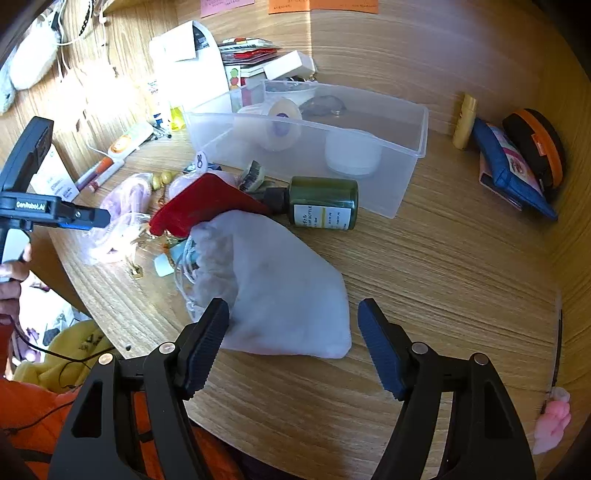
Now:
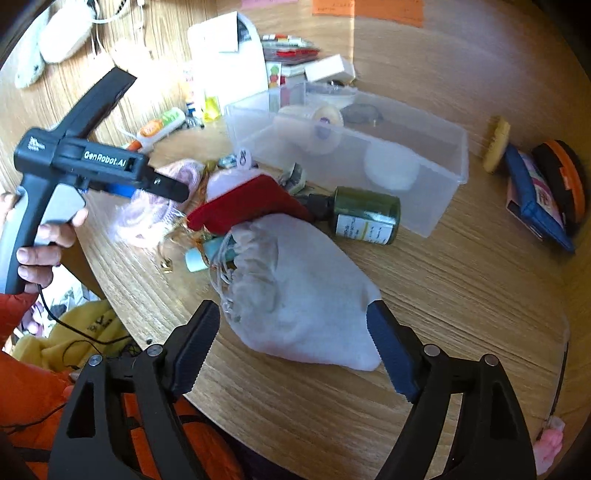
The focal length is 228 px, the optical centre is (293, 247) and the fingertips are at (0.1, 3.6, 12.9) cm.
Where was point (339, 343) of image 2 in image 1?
[305, 333]
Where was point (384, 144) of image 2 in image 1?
[342, 131]
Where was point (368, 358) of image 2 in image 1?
[337, 346]
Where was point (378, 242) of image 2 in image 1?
[339, 228]
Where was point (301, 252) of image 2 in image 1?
[259, 245]
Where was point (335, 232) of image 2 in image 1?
[295, 223]
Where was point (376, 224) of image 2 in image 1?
[334, 209]
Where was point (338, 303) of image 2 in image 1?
[302, 292]
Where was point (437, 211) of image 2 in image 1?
[401, 191]
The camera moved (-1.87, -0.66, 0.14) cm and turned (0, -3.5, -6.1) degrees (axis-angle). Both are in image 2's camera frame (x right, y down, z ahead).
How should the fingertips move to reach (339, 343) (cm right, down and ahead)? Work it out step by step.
Same point in image 1: (305, 333)
Lens distortion: too large to triangulate
Estimated depth ≈ 12.0 cm
Right of the camera ≈ 2.6 cm
Down from the camera ≈ 5.5 cm
Offset = (right, down, depth) - fingertips = (2.6, 5.5, 12.0) - (0.1, 3.6, 12.9) = (2.5, 1.9, -0.9) cm
Between the fingers? maybe
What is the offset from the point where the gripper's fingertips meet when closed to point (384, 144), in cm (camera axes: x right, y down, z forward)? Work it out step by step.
Same point in image 1: (342, 131)
Lens distortion: too large to triangulate
Estimated depth ≈ 15.1 cm
Right of the camera ≈ 6.9 cm
Down from the camera ≈ -7.9 cm
Offset = (right, down, depth) - fingertips = (6.9, -7.9, 15.1) - (0.1, 3.6, 12.9) = (6.8, -11.5, 2.2) cm
Between the fingers? no
